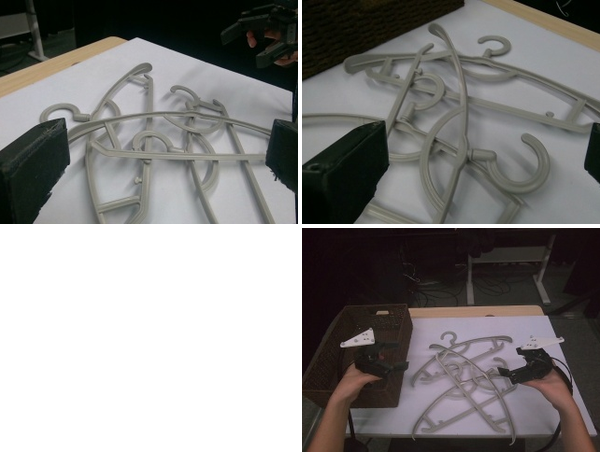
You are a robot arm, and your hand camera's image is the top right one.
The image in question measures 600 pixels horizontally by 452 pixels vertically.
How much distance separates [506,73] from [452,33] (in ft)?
0.530

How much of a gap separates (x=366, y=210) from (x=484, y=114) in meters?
0.177

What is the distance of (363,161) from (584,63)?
37.1 cm

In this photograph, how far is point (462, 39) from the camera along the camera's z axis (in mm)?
393

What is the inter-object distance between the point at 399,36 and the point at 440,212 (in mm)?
342

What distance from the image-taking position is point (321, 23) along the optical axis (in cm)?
32.3

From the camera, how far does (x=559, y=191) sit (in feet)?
0.676

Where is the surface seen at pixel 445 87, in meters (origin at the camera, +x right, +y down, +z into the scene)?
(-0.007, -0.038, 0.317)

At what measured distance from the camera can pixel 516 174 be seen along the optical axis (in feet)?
0.730

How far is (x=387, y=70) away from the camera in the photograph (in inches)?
13.30

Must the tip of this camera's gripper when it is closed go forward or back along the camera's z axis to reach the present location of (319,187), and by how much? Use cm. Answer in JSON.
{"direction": "back", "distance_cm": 5.4}

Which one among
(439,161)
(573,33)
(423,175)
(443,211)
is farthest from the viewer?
(573,33)

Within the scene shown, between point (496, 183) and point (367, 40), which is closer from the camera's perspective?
point (496, 183)

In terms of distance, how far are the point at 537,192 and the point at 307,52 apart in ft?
1.264

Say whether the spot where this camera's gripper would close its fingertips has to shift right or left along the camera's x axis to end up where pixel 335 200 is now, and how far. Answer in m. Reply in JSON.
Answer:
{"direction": "left", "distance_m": 0.050}

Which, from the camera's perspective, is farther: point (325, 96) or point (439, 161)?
point (325, 96)

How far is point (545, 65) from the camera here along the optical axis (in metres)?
0.327

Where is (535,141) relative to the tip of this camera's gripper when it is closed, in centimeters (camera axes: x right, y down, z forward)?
(7.5, 2.3, 10.2)

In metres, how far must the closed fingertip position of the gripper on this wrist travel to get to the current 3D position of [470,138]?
0.147

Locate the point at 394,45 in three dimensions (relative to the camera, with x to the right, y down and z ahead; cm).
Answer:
(-10.7, -12.8, 39.6)

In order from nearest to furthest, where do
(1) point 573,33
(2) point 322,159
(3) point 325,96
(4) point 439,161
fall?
1. (2) point 322,159
2. (4) point 439,161
3. (3) point 325,96
4. (1) point 573,33

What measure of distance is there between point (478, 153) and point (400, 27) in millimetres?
311

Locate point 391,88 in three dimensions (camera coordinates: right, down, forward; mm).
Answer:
(-92, -37, 325)

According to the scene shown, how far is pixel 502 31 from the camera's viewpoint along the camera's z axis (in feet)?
1.314

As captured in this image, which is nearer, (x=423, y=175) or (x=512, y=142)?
(x=423, y=175)

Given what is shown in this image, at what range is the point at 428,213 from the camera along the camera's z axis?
20.7 cm

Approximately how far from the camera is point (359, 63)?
13.74 inches
